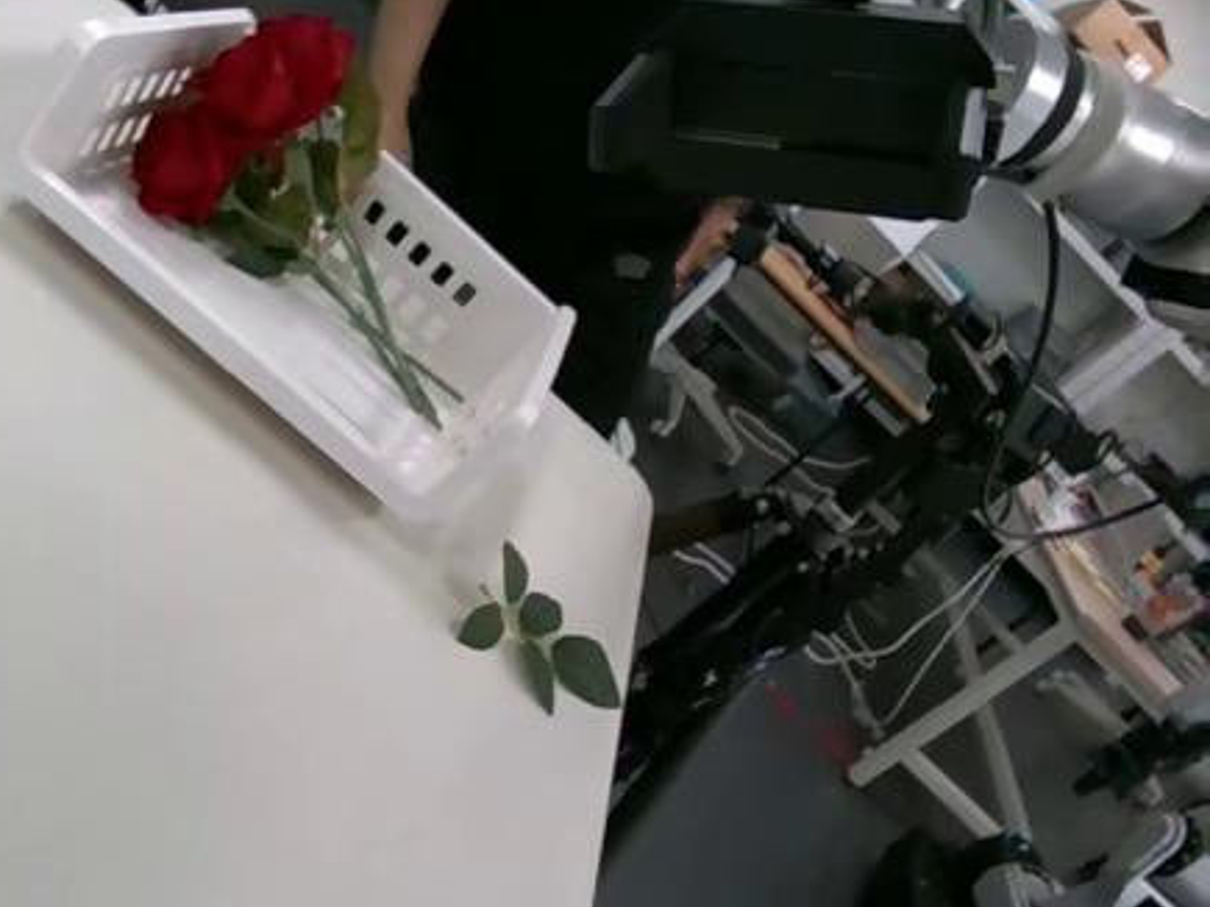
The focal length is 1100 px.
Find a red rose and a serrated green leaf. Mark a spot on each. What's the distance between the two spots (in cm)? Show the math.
Red rose: pixel (276, 82), depth ≈ 74.6 cm
Serrated green leaf: pixel (582, 669), depth ≈ 75.7 cm
Gap across the image ≈ 45.6 cm
Depth gap = 75.7 - 74.6 = 1.1 cm
Total distance = √(gap across the image² + depth gap²) = √(45.6² + 1.1²) = 45.6 cm
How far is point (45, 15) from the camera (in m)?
0.885
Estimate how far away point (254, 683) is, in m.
0.551
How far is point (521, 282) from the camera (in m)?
0.901
